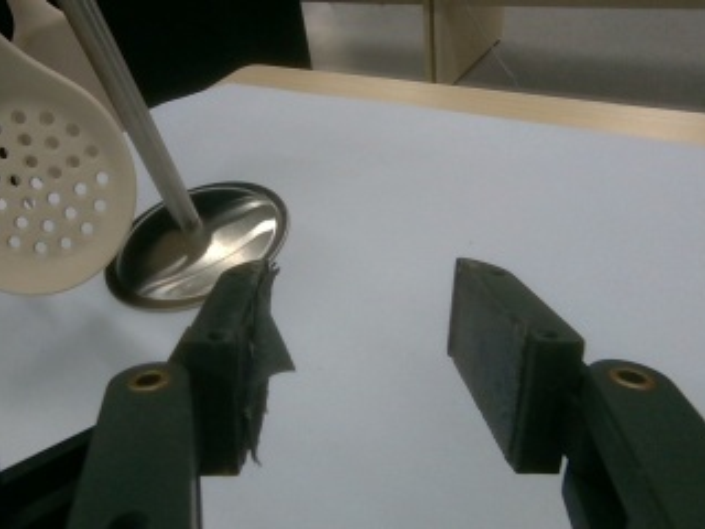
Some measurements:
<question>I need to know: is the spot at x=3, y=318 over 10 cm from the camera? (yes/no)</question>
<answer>Yes.</answer>
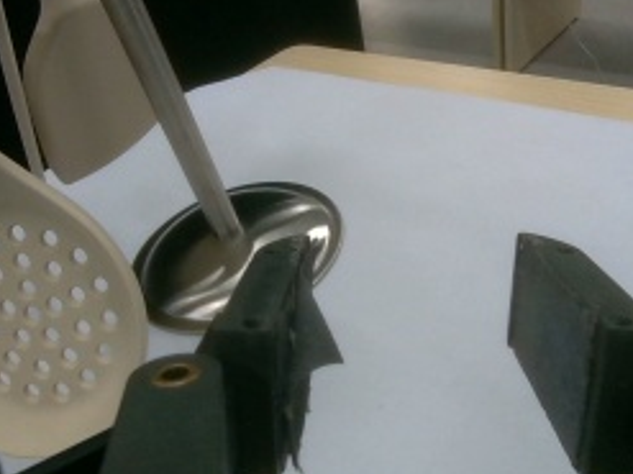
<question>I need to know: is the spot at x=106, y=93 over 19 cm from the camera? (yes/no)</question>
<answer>Yes.</answer>
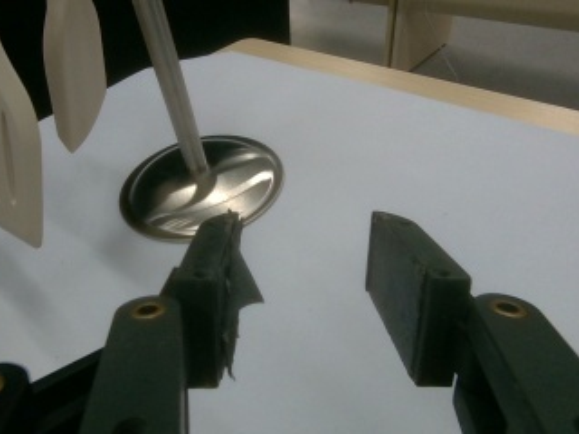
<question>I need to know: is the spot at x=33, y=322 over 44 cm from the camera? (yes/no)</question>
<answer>No.</answer>
